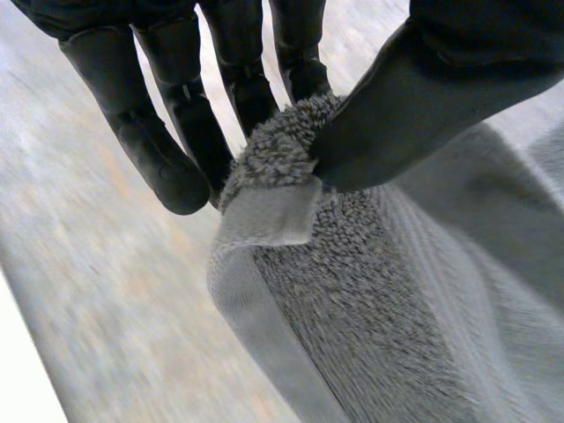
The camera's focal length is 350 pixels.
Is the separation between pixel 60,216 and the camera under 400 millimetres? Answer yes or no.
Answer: no
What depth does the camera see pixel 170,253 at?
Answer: Around 572 millimetres.
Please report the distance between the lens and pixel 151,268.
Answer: Roughly 568 millimetres.
